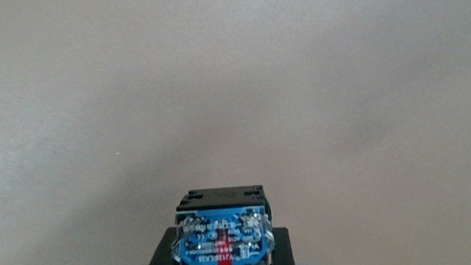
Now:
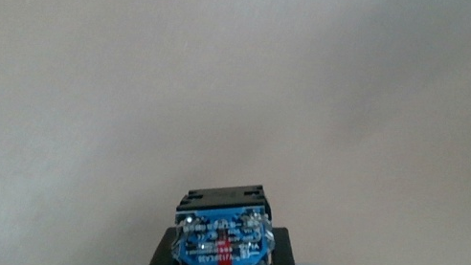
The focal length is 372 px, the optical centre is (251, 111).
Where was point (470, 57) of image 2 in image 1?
[406, 194]
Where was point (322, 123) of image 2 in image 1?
hidden
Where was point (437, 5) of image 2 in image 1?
[378, 142]
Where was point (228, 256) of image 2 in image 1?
moved
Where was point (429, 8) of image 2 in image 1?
[370, 144]
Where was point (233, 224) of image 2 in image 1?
moved
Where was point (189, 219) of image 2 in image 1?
moved
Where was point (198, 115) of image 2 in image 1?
[124, 226]
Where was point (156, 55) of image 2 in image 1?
[85, 165]
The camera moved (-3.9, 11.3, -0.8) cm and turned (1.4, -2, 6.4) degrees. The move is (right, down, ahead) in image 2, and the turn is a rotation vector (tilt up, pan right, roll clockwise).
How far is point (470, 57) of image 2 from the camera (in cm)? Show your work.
Match in image 1: (406, 194)
Lens distortion: small
Corrected for the turn = (406, 194) rotated by (-1.4, 2, -6.4) degrees = (431, 186)
Parallax in y = 186 − 57 = 129 px
Pixels from centre = 186 − 111 = 75 px
Depth = (focal length × move down − pixels from centre × move ahead) / parallax = (372 × 11.3 − 75 × (-0.8)) / 129 = (4203.6 − (-60)) / 129 = 4263.6 / 129 = 33.1 cm
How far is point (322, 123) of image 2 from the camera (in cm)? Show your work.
Match in image 1: hidden, so can't triangulate
Depth ≈ 33.0 cm
